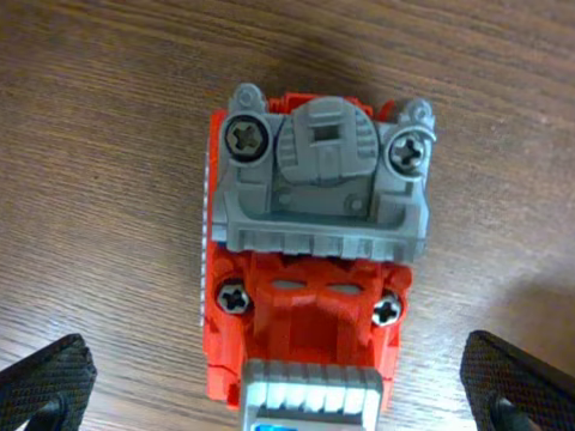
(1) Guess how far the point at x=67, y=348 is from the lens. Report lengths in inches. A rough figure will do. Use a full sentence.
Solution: The distance between the lens and the point at x=67, y=348 is 3 in.
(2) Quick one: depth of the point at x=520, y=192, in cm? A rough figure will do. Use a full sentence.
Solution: Measured from the camera, the point at x=520, y=192 is 16 cm away.
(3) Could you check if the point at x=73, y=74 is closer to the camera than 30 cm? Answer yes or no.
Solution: Yes.
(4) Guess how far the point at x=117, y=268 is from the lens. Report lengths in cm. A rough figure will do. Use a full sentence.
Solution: The point at x=117, y=268 is at a depth of 17 cm.
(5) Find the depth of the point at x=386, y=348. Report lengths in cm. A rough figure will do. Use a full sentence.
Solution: The range from the camera to the point at x=386, y=348 is 11 cm.
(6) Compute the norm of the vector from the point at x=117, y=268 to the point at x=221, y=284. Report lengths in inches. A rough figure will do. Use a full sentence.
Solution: In the real scene, the point at x=117, y=268 and the point at x=221, y=284 are separated by 3 in, point to point.
